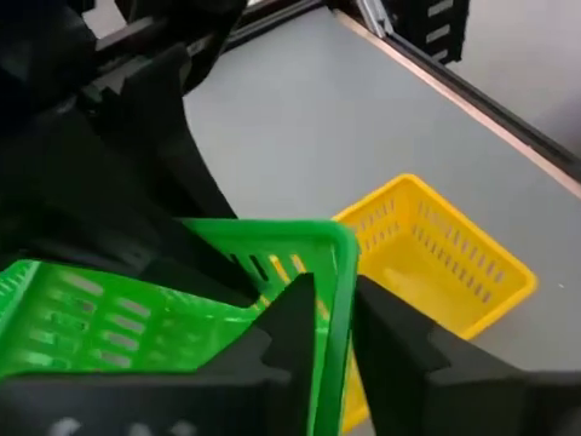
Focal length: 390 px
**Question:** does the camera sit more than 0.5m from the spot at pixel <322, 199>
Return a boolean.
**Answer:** false

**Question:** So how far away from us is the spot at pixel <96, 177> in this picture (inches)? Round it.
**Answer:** 4in

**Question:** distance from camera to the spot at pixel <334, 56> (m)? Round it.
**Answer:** 0.48m

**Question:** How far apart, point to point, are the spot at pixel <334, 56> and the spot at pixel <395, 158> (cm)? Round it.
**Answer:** 19cm

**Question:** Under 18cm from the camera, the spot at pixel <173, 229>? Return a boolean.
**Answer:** true

